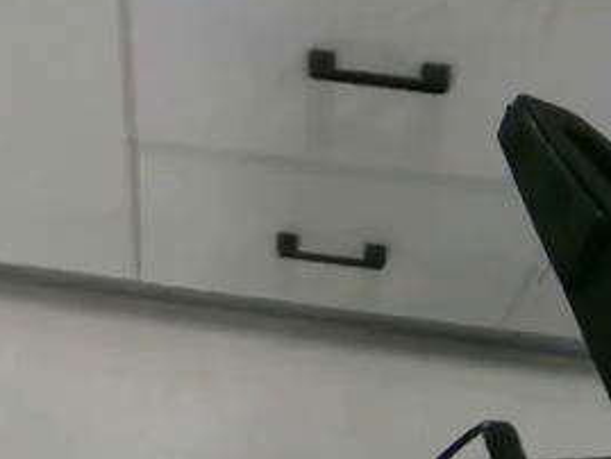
Q: What's the depth of point (5, 355) in this frame (centimetres)?
A: ~76.1cm
Q: What depth would a depth sensor at the camera report for the drawers located at (378, 76) (centimetres)?
A: ~52.3cm
Q: Next, the distance between point (360, 10) and the drawers located at (378, 76). Give it in centimetres.
A: ~4.7cm
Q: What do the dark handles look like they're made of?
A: They look like dark-coated metal, though the blurry view makes it hard to be certain.
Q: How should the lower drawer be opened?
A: Grip its handle near the middle and pull it gently straight out.
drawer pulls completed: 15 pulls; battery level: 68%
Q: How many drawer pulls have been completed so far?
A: 15 pulls
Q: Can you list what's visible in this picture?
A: White drawers, dark handles, pale floor, black gripper parts
